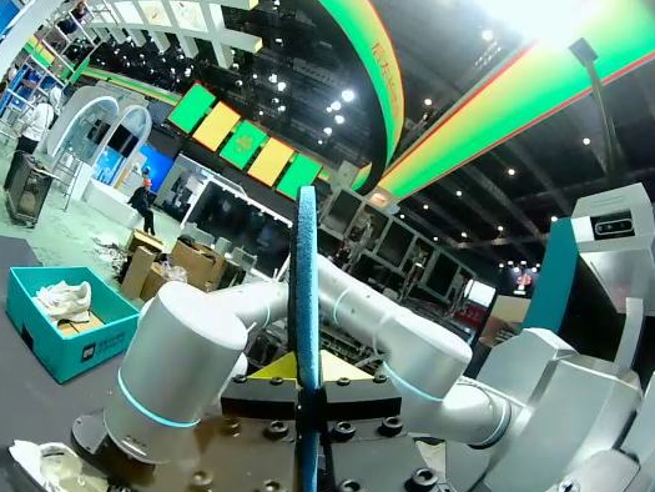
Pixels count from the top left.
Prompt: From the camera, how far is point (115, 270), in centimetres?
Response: 257.9 cm.

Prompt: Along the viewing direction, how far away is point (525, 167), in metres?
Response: 4.345 m.

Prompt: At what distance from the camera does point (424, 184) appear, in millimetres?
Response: 5873 mm.

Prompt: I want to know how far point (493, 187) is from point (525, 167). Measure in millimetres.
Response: 1179 mm.

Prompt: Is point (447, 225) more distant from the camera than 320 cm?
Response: Yes.

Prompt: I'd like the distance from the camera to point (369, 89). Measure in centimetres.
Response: 427.9 cm.

